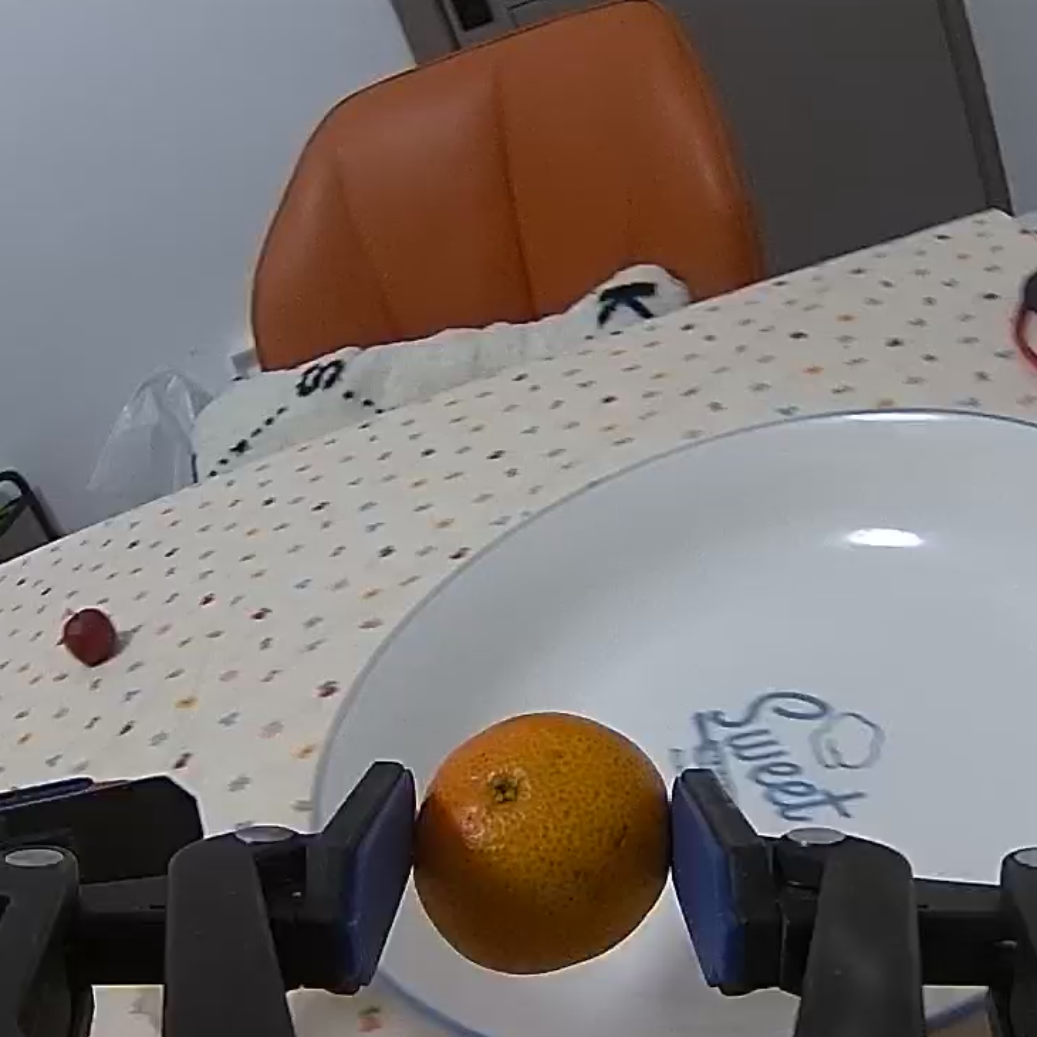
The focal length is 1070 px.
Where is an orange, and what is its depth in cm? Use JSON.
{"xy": [544, 817], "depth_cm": 12.7}
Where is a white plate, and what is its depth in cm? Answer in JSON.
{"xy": [962, 638], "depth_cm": 24.1}
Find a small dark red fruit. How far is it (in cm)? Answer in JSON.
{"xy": [87, 638], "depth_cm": 42.1}
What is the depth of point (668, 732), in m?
0.260
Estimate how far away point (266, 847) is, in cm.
10.2
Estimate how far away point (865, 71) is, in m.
1.554
